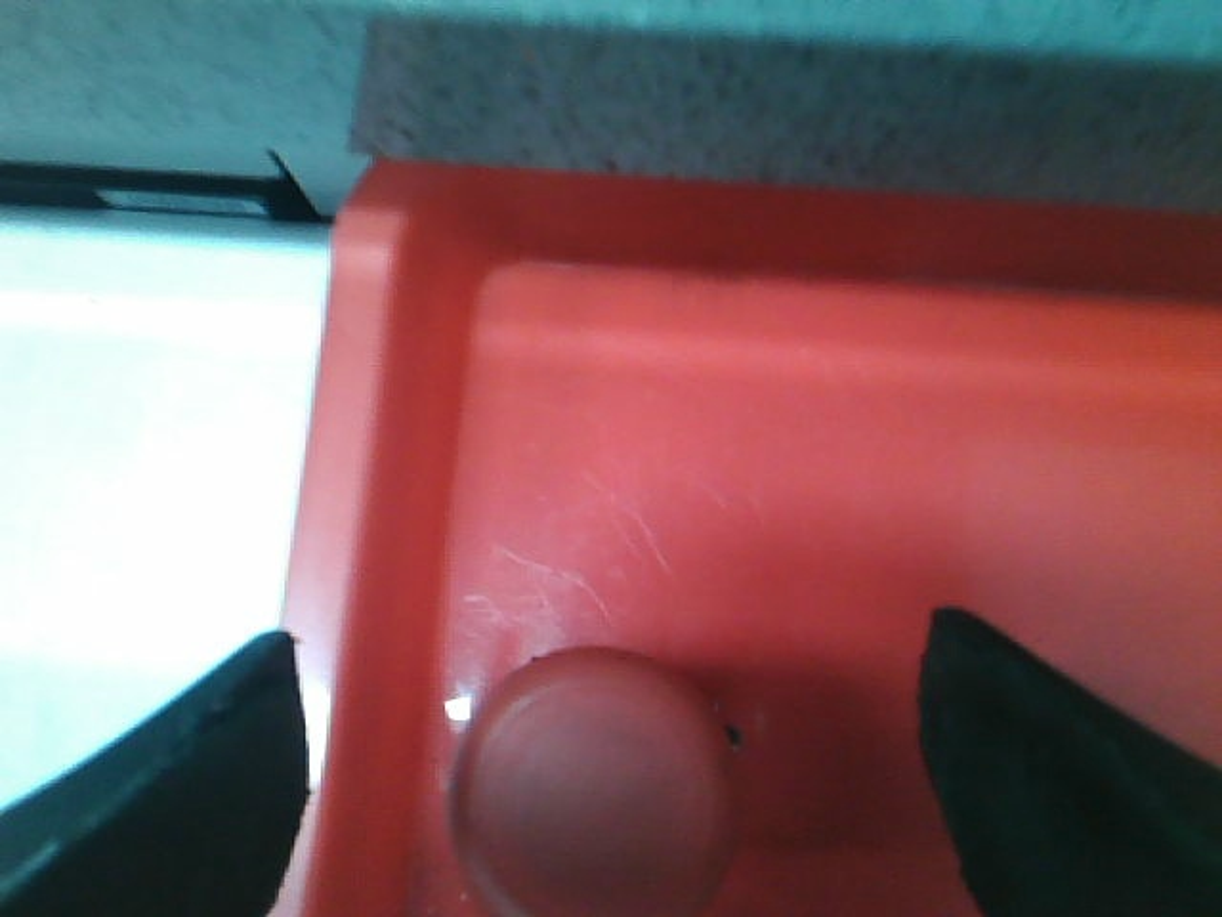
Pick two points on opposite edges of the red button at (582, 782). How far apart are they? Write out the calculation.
Physical size ≈ 3.6 cm
Edges: (451, 782), (730, 782)
Size in pixels = 730 − 451 = 279 px
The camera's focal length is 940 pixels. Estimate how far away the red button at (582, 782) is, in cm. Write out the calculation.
Depth = focal length × physical size / size in pixels = 940 × 3.6 / 279 = 12.1 cm
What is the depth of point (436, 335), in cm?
20.1
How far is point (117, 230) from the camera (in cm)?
22.4
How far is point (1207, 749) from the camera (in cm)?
19.2
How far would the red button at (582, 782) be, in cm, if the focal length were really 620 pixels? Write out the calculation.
Depth = focal length × physical size / size in pixels = 620 × 3.6 / 279 = 8.0 cm
